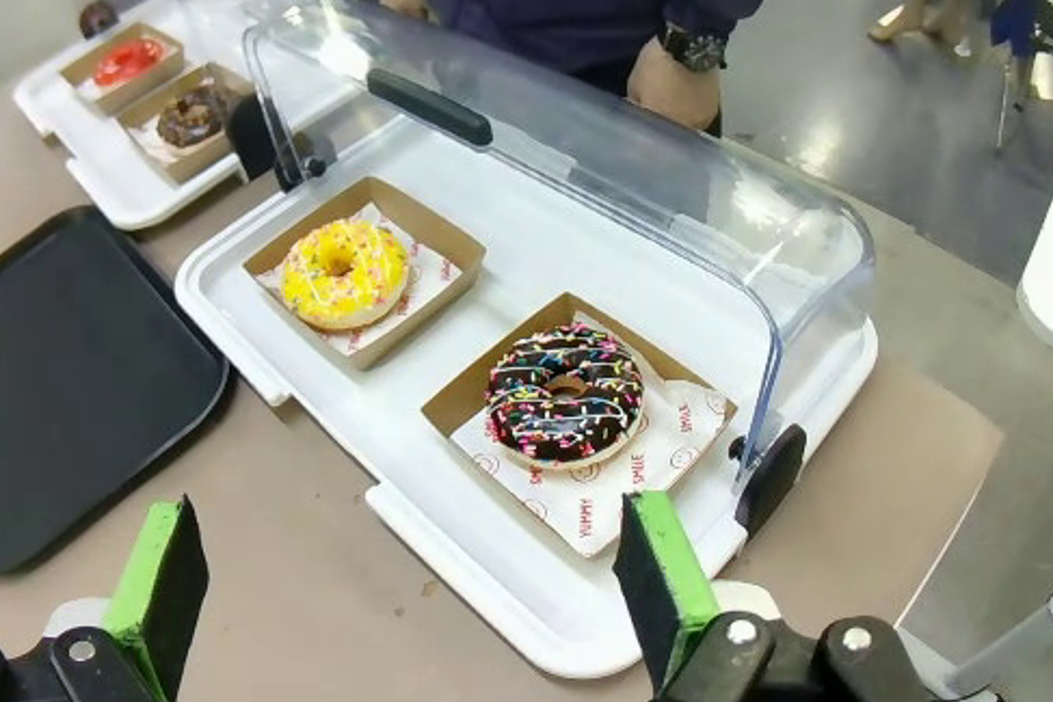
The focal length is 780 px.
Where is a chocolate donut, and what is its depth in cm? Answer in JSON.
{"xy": [567, 392], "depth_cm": 44.4}
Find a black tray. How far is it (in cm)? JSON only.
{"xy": [57, 374], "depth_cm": 57.9}
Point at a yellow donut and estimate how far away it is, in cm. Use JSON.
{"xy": [344, 273], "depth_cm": 56.5}
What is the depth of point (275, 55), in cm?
57.9
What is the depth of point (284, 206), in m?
0.64
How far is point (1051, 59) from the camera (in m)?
1.86
